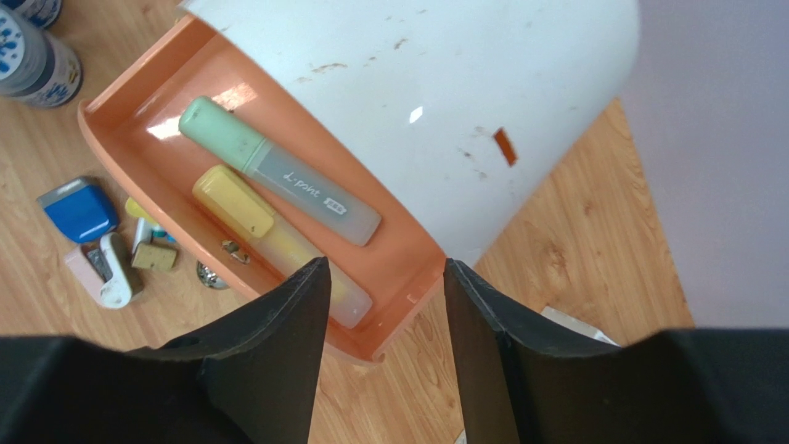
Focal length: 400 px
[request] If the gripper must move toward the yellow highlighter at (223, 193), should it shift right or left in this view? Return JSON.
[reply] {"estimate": "left"}
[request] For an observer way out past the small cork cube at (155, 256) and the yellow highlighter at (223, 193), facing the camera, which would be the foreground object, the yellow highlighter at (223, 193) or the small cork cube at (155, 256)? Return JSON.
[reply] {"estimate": "the small cork cube"}
